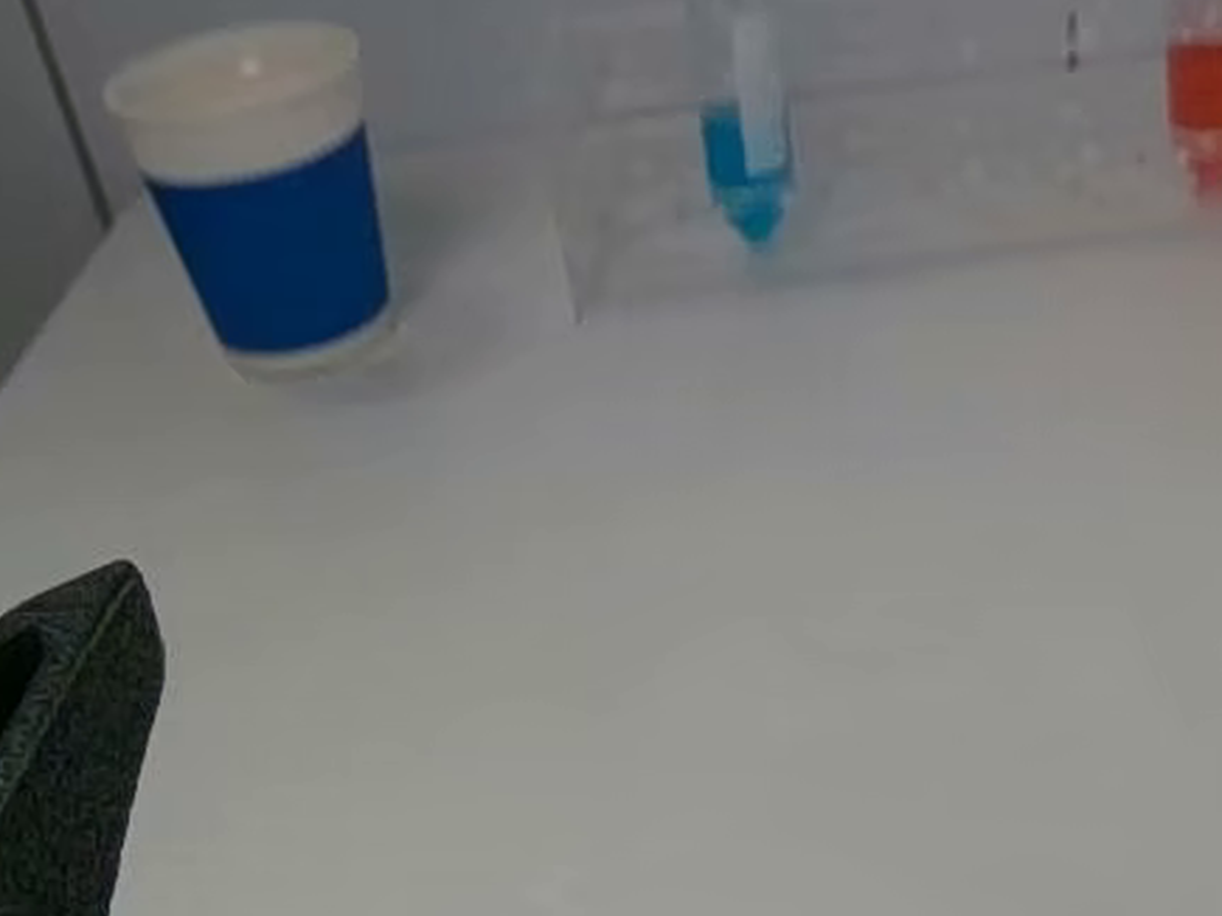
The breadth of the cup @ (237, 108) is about 2.5 inches.
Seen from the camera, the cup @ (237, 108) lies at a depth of 20.9 inches.
